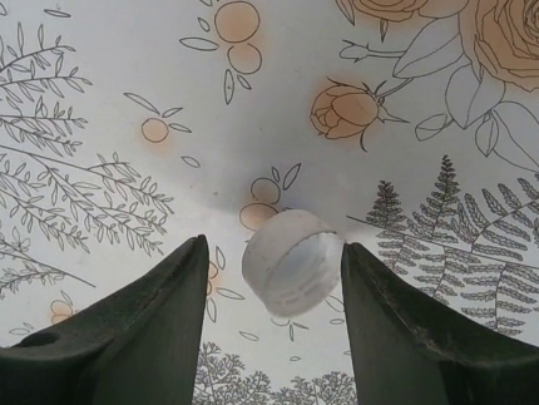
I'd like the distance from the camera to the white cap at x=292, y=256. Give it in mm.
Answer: Close to 136 millimeters.
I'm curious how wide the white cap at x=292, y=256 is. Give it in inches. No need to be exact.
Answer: 1 inch or so.
